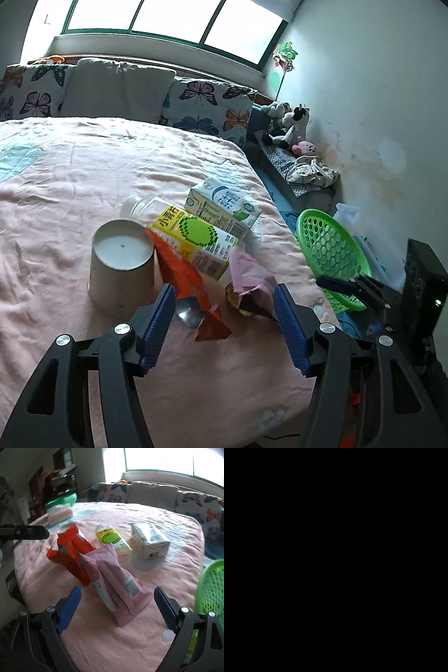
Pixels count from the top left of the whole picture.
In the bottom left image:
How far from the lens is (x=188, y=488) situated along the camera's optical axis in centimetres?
94.3

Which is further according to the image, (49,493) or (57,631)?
(49,493)

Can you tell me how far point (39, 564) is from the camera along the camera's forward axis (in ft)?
0.91

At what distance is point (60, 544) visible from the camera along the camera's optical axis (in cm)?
18.5

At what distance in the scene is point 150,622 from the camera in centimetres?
13.8

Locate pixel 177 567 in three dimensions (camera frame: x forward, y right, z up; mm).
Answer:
(205, 145, -17)

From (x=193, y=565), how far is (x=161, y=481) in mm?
1920

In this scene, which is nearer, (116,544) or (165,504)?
(116,544)

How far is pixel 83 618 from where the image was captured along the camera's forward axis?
0.16 metres

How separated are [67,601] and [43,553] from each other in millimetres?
313

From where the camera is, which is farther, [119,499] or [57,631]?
[119,499]

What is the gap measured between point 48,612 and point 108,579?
100 mm

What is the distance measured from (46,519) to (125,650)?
0.89 metres

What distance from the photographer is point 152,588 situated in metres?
0.18

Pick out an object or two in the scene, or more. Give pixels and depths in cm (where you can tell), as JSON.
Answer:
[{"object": "orange wrapper", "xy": [71, 551], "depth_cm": 19.4}, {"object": "green perforated basket", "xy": [223, 594]}, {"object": "pink wrapper", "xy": [116, 583], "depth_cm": 15.3}]

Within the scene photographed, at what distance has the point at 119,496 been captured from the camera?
1.18 metres

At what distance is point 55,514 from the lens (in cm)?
51.1

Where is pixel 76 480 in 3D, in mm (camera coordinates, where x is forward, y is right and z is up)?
(1652, -754, 1632)
